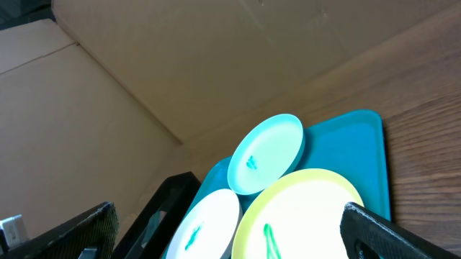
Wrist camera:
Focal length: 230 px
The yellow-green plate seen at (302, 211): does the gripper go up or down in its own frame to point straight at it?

Down.

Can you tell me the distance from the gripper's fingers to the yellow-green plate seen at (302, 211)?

25.2cm.

